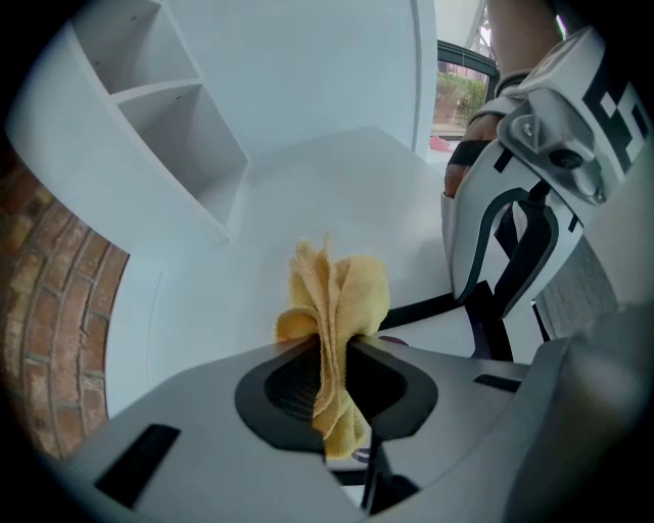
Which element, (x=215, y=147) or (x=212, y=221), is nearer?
(x=212, y=221)

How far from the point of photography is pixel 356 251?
16.2 cm

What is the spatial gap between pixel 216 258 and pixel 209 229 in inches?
1.84

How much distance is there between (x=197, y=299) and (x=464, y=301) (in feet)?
1.046

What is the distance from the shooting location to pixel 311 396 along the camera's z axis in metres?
0.082

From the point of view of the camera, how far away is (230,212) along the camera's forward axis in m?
0.231

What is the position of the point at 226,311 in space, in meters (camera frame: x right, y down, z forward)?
(-0.122, 0.061, 0.161)

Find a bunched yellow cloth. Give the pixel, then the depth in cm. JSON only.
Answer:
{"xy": [336, 290], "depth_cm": 10.8}

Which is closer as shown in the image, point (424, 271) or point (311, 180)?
point (424, 271)

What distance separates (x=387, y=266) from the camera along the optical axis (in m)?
0.146

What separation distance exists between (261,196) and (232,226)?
0.077 meters

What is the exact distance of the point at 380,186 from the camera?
205 millimetres

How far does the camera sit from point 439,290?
12.2 centimetres

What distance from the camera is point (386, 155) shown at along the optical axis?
24.5 centimetres

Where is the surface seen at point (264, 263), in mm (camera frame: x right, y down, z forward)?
(-79, 3, 183)

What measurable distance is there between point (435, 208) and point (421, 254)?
76 mm

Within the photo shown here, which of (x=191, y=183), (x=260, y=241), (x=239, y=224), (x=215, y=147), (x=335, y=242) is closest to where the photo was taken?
(x=335, y=242)

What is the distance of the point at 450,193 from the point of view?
0.090 m
